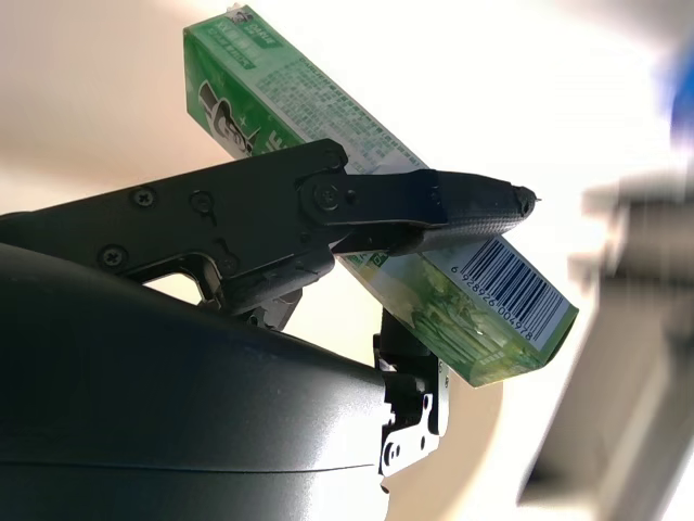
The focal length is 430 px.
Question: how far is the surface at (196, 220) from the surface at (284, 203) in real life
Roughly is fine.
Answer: Approximately 0.02 meters

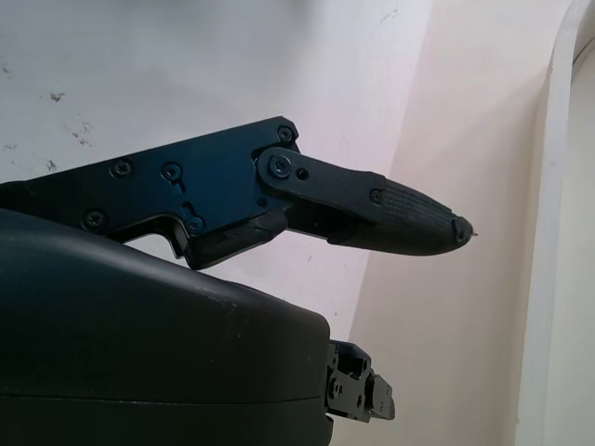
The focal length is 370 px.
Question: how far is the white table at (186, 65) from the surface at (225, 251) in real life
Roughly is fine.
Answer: Approximately 0.18 meters

